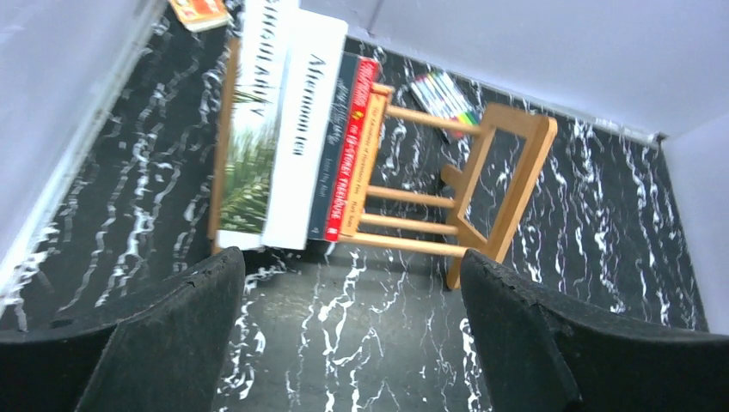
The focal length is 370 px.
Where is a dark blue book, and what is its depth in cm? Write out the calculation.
Location: (350, 59)
Edge pixels: (313, 238), (351, 53)
Span in the image = sqrt((351 - 313)^2 + (238 - 53)^2) = 189 px
True span: about 19.5 cm
Depth = focal length * true span / span in the image = 370 * 19.5 / 189 = 38.2 cm
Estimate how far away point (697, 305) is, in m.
0.717
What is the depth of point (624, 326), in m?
0.071
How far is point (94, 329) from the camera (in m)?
0.066
